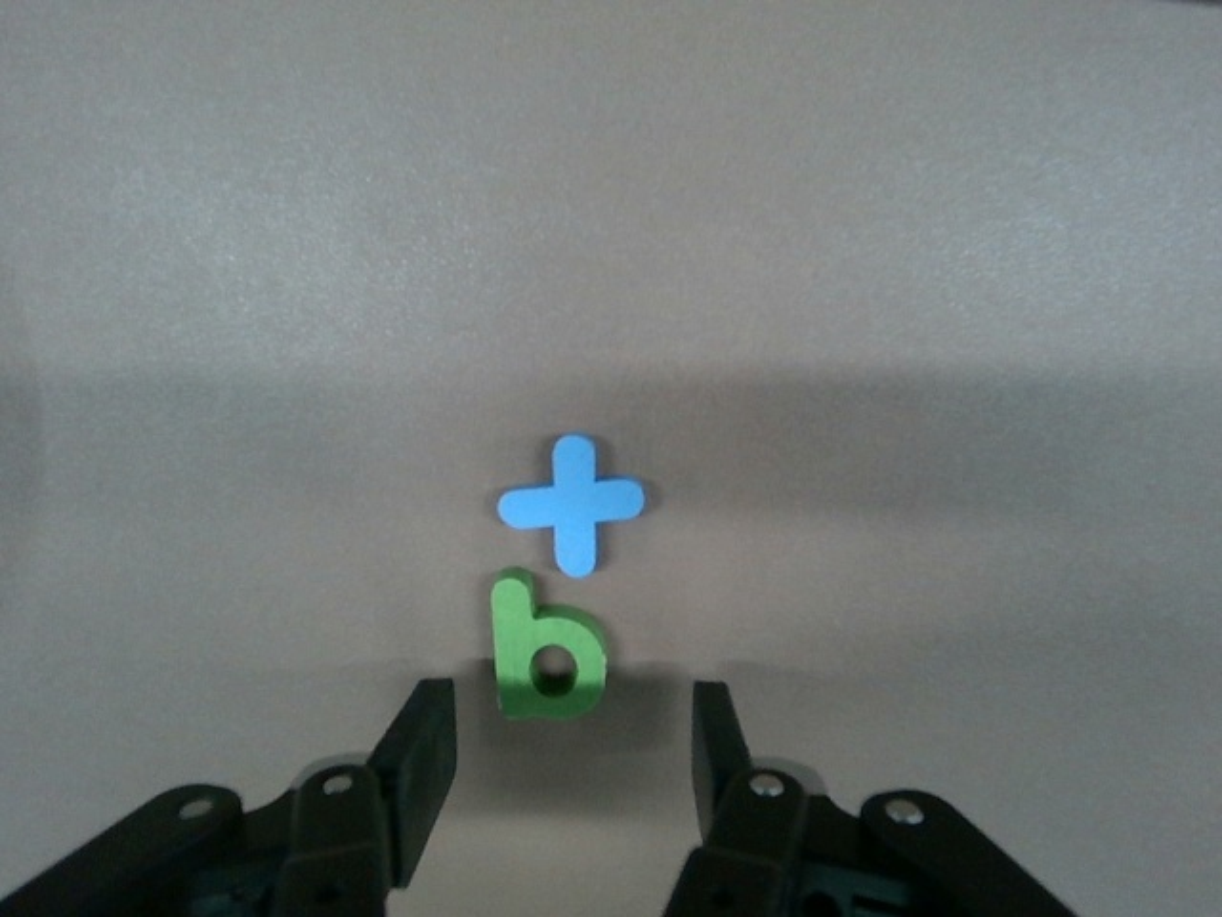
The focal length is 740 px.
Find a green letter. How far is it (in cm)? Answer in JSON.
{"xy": [524, 629], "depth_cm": 16.0}
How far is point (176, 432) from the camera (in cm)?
15.9
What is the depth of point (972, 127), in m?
0.15
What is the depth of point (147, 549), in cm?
16.4
